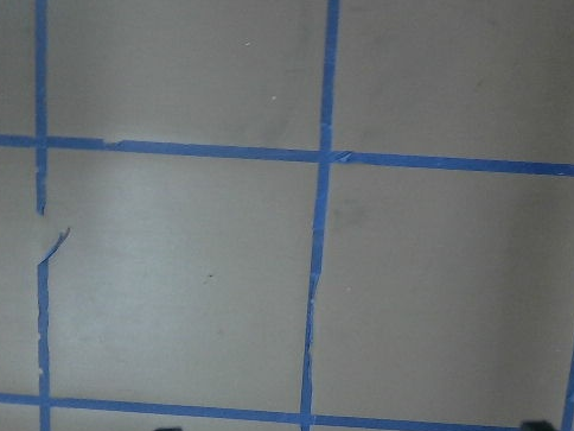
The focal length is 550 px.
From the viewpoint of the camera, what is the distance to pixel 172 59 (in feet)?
1.543

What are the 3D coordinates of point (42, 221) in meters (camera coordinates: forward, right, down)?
(0.497, -0.217, 0.006)

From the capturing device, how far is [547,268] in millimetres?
470

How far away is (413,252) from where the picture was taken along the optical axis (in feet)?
1.563

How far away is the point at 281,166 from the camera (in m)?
0.475

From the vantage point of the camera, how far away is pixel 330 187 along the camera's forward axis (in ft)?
1.557

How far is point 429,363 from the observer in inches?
19.24

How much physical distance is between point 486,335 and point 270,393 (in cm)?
20.2

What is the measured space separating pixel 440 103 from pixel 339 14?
0.110 meters

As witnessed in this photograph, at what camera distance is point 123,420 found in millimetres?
517

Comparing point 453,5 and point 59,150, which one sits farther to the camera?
point 59,150

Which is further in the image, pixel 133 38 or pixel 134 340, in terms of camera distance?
pixel 134 340

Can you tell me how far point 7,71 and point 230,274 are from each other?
0.840 feet

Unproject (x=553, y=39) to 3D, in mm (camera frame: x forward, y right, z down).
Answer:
(445, 216, -143)

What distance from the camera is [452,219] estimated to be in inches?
18.51

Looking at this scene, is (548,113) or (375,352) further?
(375,352)

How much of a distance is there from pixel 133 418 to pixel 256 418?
11.6cm

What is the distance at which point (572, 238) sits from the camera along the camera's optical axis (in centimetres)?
46.5

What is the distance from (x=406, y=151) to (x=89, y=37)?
0.924 ft

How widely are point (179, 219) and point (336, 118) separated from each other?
161 mm

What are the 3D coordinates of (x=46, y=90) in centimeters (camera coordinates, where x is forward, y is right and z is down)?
(48.1, -20.4, -10.6)
